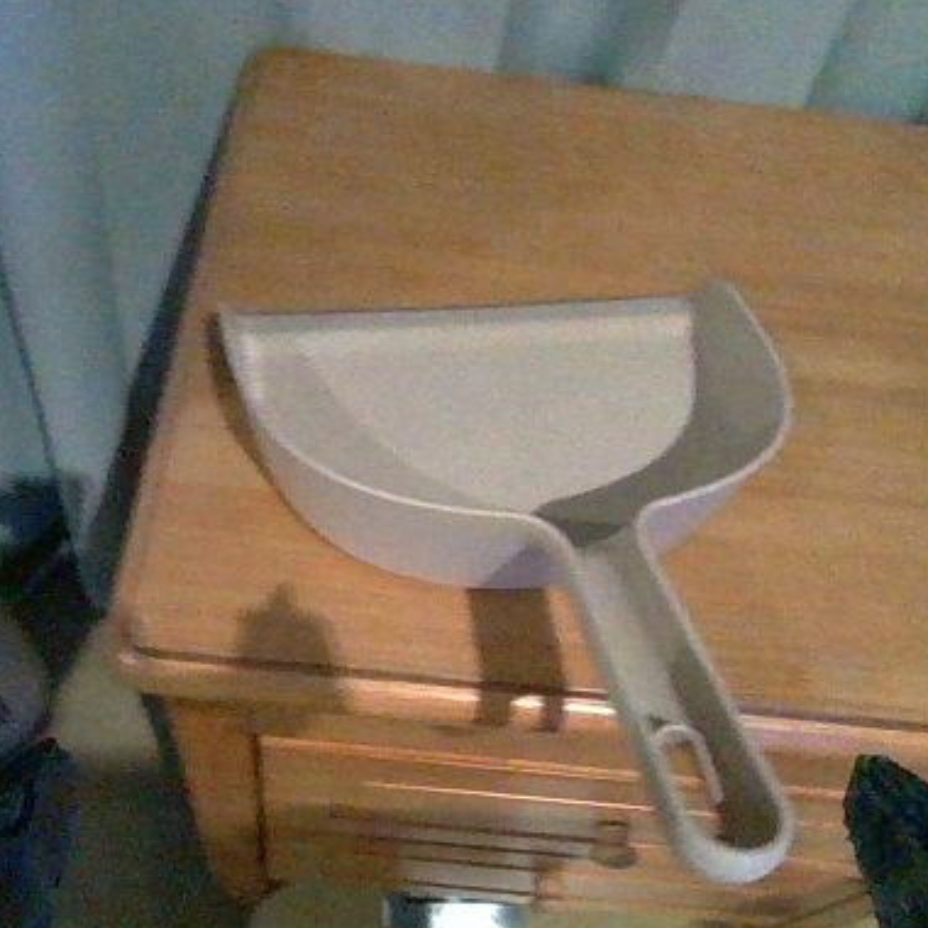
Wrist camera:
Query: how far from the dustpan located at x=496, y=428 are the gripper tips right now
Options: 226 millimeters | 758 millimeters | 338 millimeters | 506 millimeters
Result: 338 millimeters
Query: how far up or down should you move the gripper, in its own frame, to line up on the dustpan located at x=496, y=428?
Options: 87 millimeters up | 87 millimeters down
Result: 87 millimeters down
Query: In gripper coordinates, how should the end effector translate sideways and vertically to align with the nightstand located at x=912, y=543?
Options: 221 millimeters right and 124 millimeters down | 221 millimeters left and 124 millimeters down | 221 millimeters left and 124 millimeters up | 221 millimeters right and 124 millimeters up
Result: 221 millimeters right and 124 millimeters down
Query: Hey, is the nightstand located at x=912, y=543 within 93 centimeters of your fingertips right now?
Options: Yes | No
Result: Yes
